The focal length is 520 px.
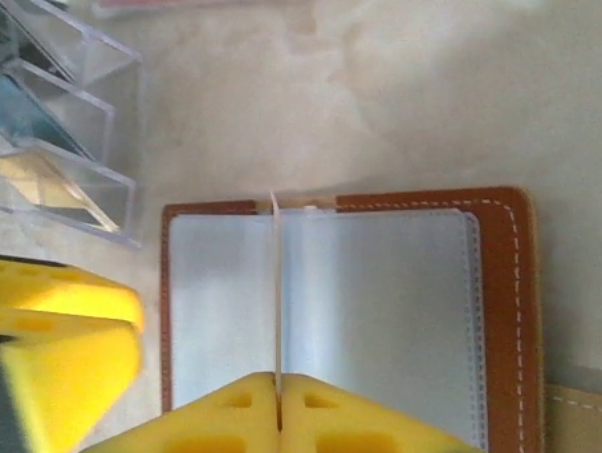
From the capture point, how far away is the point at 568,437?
11.0 cm

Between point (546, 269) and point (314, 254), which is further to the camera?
point (314, 254)

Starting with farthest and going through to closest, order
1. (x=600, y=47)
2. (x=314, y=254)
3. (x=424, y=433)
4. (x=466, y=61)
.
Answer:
(x=314, y=254)
(x=466, y=61)
(x=600, y=47)
(x=424, y=433)

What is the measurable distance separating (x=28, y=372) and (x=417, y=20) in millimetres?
130

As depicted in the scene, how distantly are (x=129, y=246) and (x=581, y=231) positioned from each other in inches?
8.25

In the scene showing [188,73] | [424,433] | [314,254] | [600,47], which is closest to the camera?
[424,433]

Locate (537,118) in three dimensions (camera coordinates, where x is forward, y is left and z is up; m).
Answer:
(0.116, -0.052, 0.024)

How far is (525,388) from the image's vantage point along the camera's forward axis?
0.108 meters

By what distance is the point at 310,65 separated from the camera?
0.166 meters

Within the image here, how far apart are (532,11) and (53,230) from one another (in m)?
0.321

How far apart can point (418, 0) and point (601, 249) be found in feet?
0.250

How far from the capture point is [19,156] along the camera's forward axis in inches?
9.57

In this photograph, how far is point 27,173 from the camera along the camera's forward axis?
0.836 feet

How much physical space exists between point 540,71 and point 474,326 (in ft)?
0.189

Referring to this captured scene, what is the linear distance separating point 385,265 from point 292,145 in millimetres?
58

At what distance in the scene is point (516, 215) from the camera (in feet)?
0.354

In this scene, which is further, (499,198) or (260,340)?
(260,340)

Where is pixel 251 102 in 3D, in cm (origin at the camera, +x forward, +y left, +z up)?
(18.9, 1.8, 4.5)

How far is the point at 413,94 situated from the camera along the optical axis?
139 millimetres

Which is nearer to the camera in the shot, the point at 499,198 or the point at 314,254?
the point at 499,198

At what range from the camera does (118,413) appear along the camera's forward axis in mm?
277

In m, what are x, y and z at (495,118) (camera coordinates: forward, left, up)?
(0.123, -0.045, 0.025)

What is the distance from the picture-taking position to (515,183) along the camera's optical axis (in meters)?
0.121
